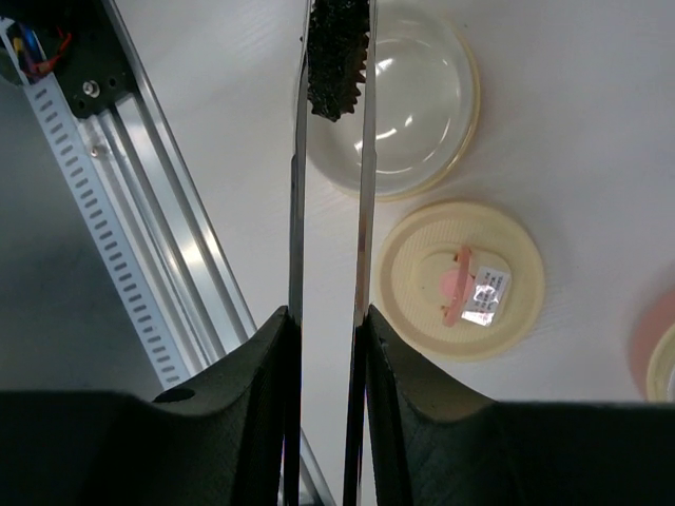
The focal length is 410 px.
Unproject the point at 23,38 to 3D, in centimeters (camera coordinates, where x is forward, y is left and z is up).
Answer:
(36.4, 27.9, 19.4)

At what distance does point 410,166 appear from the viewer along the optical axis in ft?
0.916

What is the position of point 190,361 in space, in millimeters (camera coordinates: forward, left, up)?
(396, 141, -101)

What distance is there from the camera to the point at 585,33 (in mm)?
245

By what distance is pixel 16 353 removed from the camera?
47.0cm

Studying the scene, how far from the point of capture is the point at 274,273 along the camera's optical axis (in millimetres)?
348

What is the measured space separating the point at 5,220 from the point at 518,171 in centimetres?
49.4

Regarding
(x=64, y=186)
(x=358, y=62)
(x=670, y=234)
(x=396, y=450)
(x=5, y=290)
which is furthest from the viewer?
(x=5, y=290)

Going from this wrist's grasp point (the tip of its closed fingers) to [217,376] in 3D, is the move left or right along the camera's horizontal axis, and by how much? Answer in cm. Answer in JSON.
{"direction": "left", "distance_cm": 2.1}

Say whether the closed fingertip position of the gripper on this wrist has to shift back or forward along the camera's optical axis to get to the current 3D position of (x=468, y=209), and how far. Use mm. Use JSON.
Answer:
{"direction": "forward", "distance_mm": 124}

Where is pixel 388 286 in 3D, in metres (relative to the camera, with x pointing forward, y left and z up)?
(0.306, -0.038, -0.022)

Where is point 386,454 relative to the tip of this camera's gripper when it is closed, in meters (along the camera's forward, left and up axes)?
(-0.072, -0.013, -0.017)

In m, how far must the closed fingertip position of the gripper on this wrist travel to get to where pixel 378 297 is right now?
0.163

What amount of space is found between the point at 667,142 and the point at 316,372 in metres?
0.296

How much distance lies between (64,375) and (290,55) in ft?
1.365

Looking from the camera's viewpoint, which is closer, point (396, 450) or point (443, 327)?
point (396, 450)

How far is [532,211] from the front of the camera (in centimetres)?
27.6

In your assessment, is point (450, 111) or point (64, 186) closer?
point (450, 111)

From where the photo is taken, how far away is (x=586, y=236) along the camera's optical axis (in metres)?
0.269

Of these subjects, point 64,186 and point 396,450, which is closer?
point 396,450

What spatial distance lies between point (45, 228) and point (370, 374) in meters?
0.432

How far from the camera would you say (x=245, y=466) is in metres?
0.063

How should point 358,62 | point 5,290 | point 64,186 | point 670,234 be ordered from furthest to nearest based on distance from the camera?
point 5,290 > point 64,186 > point 670,234 > point 358,62

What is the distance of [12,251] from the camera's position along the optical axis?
0.435 m

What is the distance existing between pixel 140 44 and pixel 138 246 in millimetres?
173

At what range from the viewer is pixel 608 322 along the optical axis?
0.277 m

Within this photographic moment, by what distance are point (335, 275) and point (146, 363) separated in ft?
0.747
